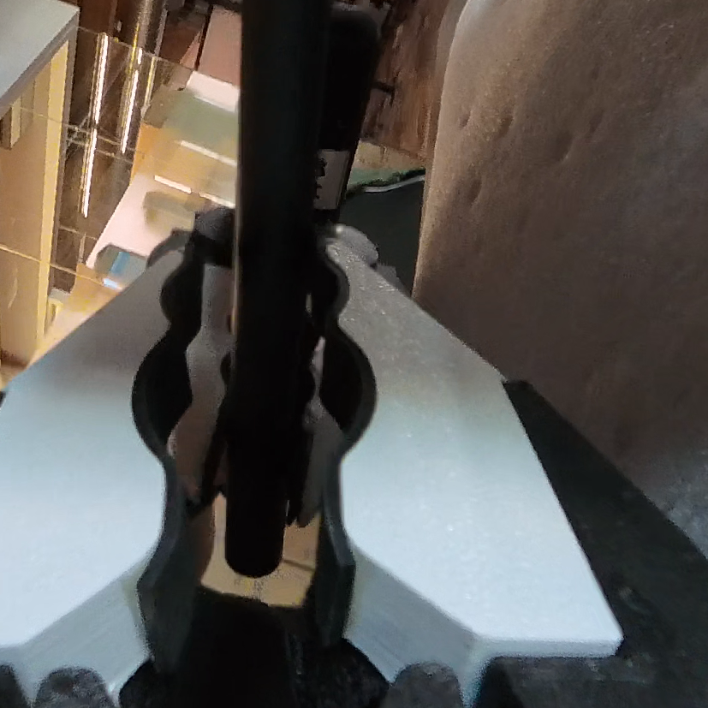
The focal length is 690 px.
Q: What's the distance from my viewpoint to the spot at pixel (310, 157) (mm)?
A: Estimated at 128 mm.
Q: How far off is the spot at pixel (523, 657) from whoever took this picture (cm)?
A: Roughly 6.8 cm.
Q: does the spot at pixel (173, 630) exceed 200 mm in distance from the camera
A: No
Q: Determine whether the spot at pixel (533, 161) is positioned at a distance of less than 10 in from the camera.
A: Yes
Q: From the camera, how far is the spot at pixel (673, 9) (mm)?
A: Looks like 151 mm.
